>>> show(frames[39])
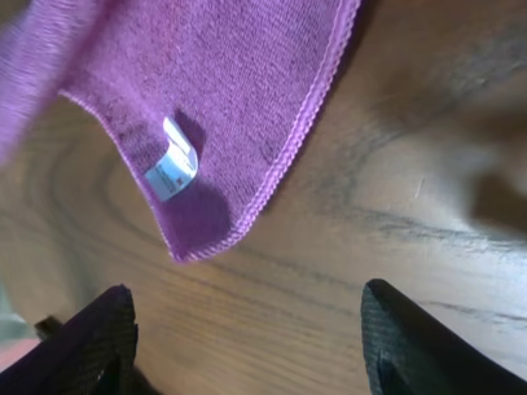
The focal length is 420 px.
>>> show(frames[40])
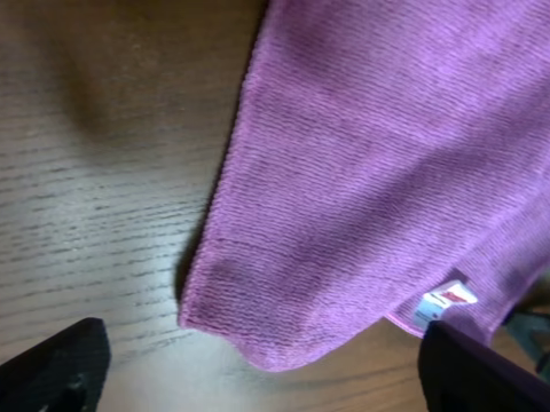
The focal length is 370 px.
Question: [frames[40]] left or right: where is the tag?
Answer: Right

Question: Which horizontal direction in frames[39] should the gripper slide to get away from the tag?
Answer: Right

